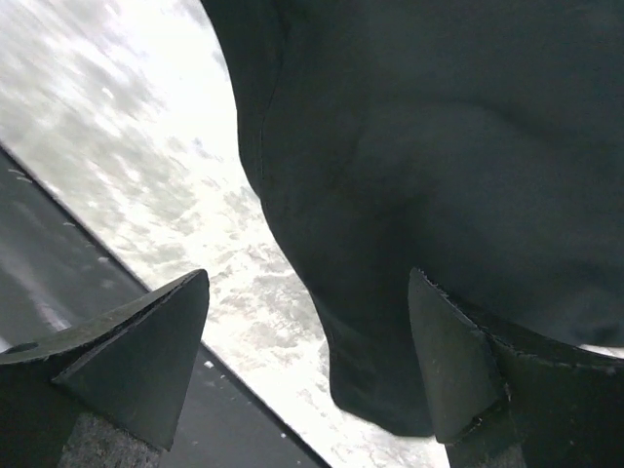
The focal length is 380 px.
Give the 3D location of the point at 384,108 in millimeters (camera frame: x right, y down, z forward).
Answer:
(28, -53, 163)

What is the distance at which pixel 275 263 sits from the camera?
0.817 feet

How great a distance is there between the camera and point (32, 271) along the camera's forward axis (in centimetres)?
27.0

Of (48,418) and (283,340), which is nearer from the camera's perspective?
(48,418)

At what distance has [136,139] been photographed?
23.6 centimetres

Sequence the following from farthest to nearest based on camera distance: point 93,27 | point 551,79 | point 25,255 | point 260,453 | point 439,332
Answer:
1. point 260,453
2. point 25,255
3. point 93,27
4. point 551,79
5. point 439,332

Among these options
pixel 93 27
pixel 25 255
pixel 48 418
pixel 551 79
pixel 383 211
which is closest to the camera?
pixel 48 418

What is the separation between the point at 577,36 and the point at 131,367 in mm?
186

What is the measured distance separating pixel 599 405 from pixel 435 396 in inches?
2.65

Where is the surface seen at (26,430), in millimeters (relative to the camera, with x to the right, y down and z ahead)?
(-47, 32, 61)

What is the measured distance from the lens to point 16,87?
23.6cm

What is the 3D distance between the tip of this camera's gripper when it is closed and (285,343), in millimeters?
132

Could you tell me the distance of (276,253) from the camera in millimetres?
247

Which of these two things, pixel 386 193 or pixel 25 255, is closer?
pixel 386 193

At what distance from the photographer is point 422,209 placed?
17.5 centimetres

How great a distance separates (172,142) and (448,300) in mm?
194

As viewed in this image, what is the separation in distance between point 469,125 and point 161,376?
0.485ft

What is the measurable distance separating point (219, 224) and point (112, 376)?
0.169 meters

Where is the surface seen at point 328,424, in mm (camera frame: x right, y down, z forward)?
(6, 142, 281)

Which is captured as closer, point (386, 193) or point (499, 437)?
point (499, 437)

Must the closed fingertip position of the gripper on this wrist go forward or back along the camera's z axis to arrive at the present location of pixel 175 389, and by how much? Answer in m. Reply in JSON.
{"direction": "back", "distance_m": 0.033}

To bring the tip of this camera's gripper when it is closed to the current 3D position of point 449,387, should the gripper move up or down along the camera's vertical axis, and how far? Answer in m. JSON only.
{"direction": "down", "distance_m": 0.022}

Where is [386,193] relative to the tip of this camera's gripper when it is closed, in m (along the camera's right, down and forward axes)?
(0.036, -0.036, 0.027)

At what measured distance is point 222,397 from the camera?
0.284 meters

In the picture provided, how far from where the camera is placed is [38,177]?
0.253 m

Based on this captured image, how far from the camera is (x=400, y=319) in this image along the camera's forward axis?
0.201 m

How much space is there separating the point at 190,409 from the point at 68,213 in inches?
6.58
